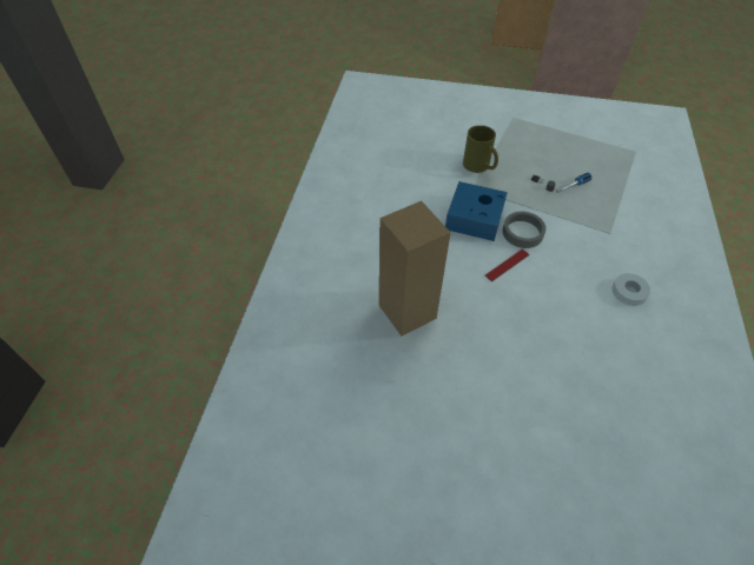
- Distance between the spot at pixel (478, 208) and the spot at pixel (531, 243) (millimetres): 139 mm
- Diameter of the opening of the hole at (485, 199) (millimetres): 33 mm
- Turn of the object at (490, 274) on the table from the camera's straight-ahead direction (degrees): 51 degrees
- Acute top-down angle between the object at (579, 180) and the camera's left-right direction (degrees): 31 degrees
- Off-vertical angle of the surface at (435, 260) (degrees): 0 degrees
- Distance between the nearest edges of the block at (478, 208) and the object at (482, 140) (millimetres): 84 mm
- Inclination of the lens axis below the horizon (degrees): 52 degrees
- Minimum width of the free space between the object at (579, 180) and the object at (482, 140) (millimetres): 153 mm
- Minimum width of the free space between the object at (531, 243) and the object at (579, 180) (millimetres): 113 mm
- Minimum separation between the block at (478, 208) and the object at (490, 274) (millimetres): 56 mm
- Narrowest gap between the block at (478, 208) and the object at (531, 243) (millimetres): 11 mm
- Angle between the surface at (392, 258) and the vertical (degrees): 0 degrees
